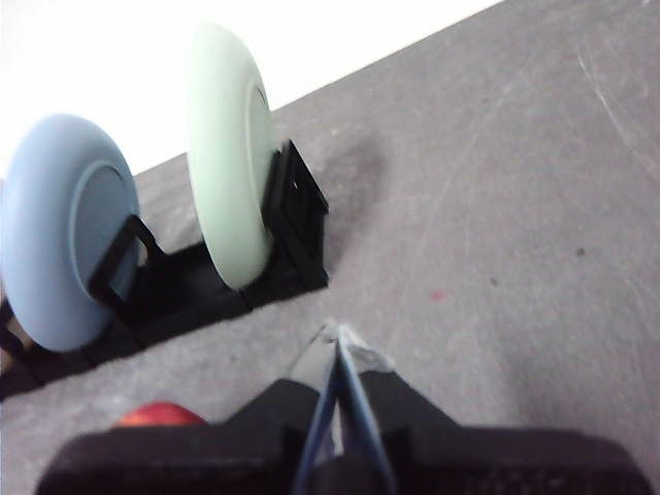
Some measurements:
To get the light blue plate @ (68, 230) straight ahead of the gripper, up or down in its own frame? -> down
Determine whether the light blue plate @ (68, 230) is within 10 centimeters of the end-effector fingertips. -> no
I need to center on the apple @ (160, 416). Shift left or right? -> left
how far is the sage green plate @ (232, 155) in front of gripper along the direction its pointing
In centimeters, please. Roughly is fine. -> 18 centimeters
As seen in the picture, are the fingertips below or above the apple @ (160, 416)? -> above
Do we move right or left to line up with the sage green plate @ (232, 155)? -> left
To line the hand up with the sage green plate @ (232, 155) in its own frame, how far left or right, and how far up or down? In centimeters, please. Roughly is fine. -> 7 centimeters to the left, 2 centimeters up
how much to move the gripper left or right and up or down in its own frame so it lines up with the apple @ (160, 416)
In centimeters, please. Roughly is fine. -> 9 centimeters to the left, 10 centimeters down
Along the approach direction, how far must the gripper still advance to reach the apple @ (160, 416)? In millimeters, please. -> 82 millimeters
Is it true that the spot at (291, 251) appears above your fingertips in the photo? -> yes
